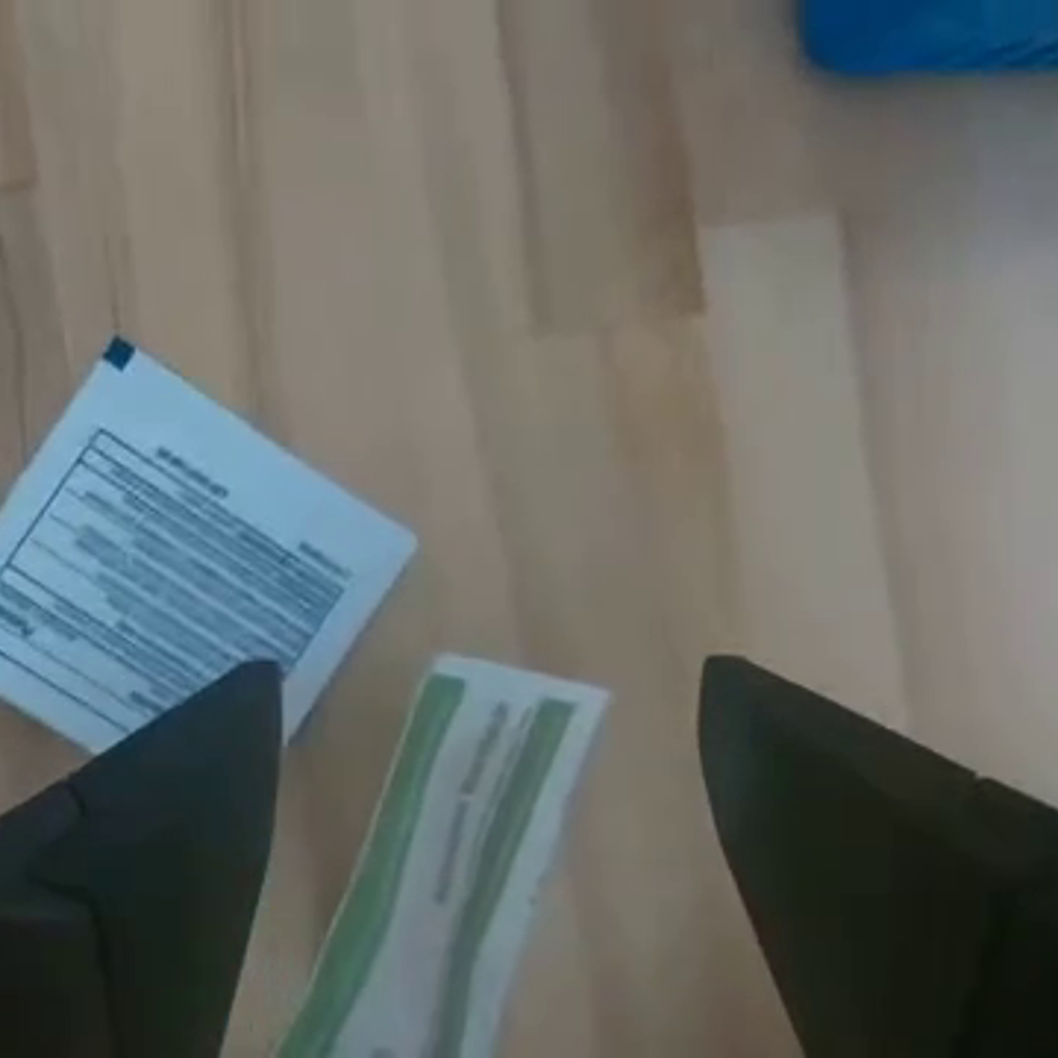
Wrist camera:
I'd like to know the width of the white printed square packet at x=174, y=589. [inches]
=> About 2 in.
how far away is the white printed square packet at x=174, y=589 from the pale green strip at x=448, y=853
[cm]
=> About 5 cm.
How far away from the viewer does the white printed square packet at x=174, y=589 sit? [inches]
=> About 5 in.
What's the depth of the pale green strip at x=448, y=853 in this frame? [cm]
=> About 14 cm.
